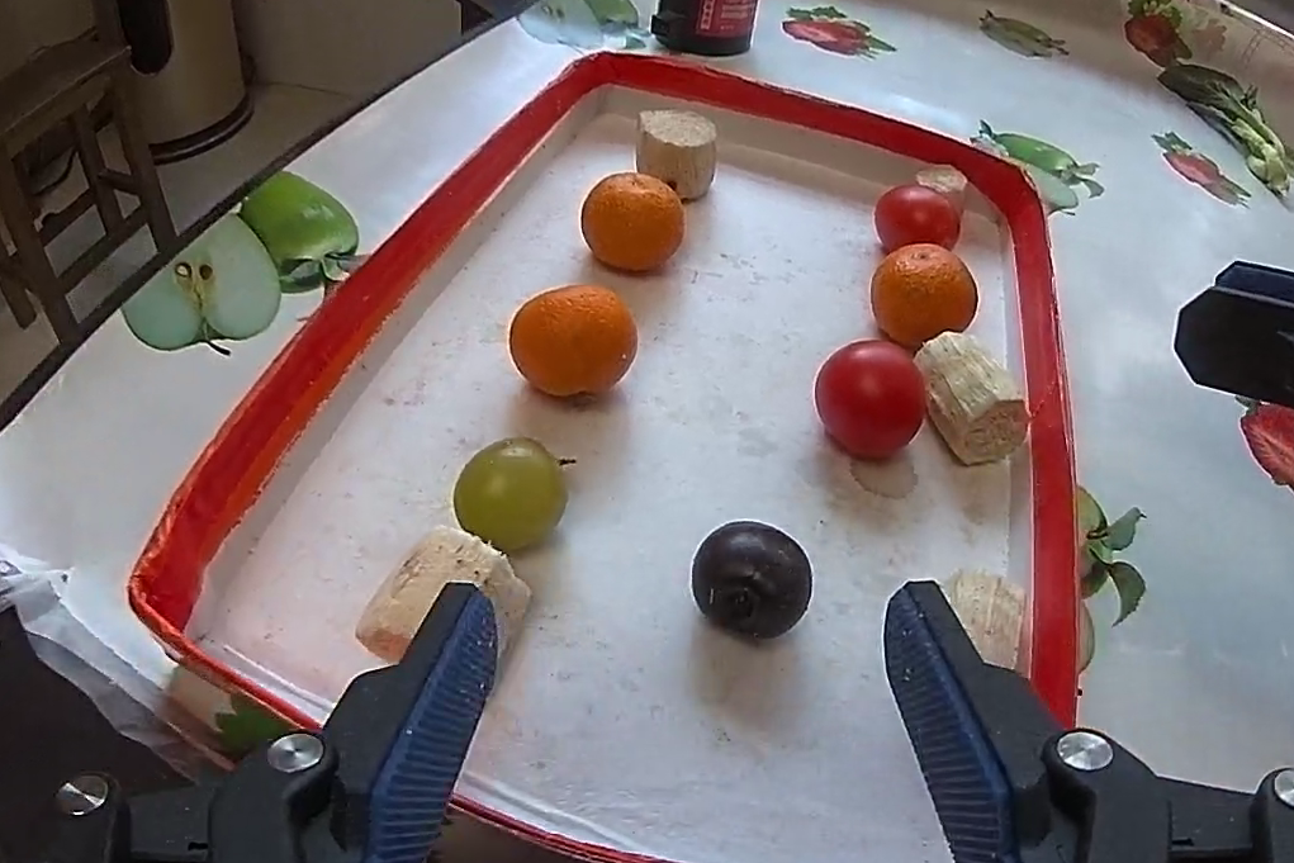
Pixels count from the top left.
Which would a tape measure from the camera show a smaller reading for, the green grape seen at x=510, y=492 or the black-and-red jar? The green grape.
Which way would a fan aimed from the green grape seen at x=510, y=492 at the black-and-red jar push the air, left or right as seen by the camera? Right.
If the black-and-red jar and the green grape seen at x=510, y=492 were packed into a tray keeping their left-to-right order from the photo, which end would the black-and-red jar go in, left or right? Right.
In the OpenGL convention, where the camera looks down the negative z axis, which object has the more negative z value, the green grape seen at x=510, y=492 or the black-and-red jar? The black-and-red jar.
